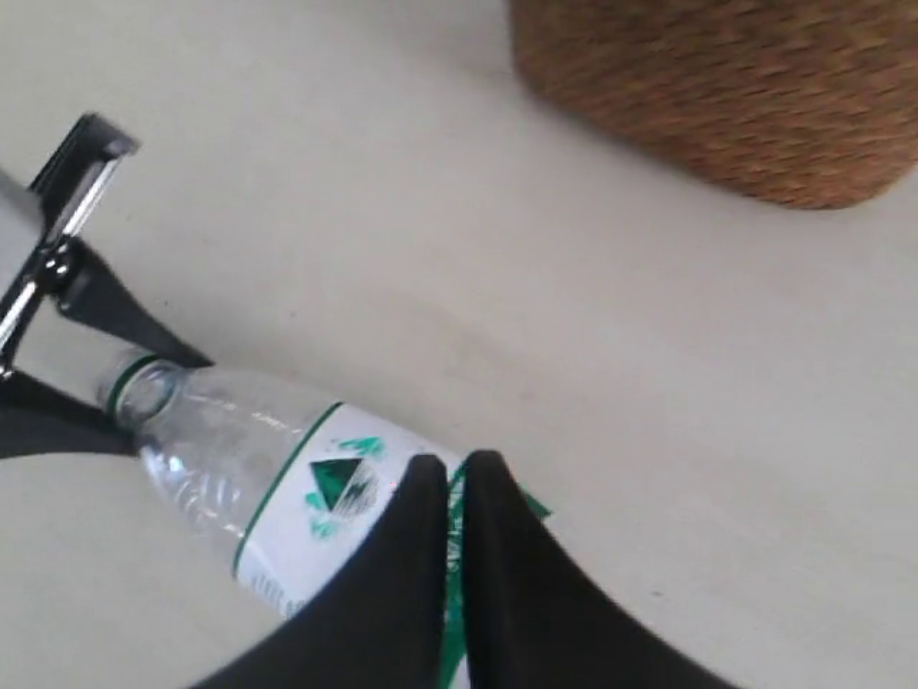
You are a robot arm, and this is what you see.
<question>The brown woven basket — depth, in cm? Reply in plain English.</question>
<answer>The camera sees the brown woven basket at a depth of 22.1 cm.</answer>
